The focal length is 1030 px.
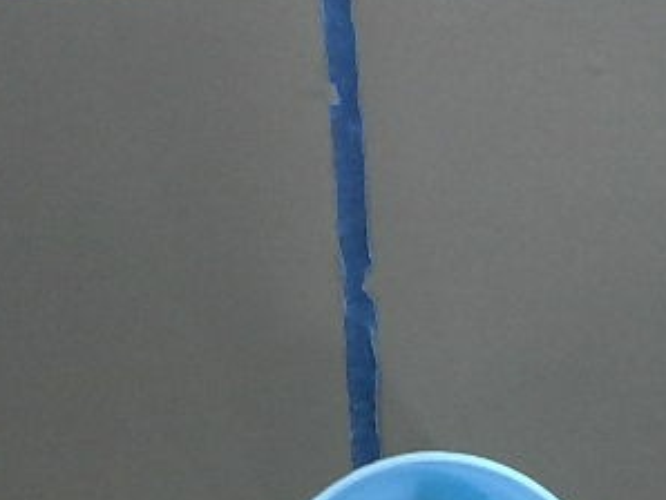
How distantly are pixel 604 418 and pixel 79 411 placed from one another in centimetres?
14.9

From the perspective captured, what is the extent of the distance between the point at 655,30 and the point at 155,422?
0.630ft

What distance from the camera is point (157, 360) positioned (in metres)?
0.302

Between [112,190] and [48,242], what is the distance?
23mm

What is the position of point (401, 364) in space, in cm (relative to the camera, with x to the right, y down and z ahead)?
(2.0, 3.3, 30.2)

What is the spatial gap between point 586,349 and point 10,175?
0.176m

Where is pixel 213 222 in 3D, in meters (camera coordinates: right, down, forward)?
(-0.035, -0.008, 0.307)

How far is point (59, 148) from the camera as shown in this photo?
0.310 metres

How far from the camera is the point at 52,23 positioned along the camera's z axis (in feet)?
1.032

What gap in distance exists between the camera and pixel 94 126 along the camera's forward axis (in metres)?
0.311

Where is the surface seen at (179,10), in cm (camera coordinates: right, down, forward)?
(-4.7, -7.4, 31.5)

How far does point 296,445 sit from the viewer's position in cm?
29.9

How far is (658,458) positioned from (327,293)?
10.7 centimetres

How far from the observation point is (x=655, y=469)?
0.298 metres

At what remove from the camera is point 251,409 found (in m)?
0.300

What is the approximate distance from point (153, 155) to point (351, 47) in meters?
0.068

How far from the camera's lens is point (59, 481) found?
0.298 metres

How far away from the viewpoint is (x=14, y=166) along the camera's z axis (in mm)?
309
